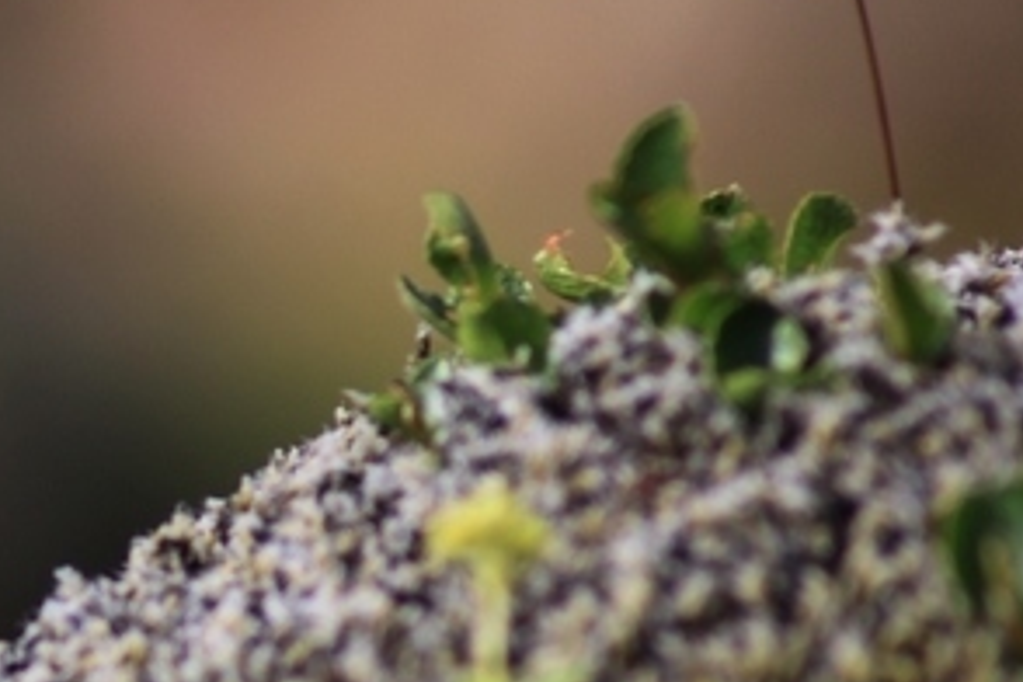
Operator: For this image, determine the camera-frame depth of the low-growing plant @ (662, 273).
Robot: 36.5 cm
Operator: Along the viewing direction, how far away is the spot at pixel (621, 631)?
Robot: 33.0 cm
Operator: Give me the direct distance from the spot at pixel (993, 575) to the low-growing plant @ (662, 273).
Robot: 5.4 cm
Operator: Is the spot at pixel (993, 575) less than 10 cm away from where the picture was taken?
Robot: no
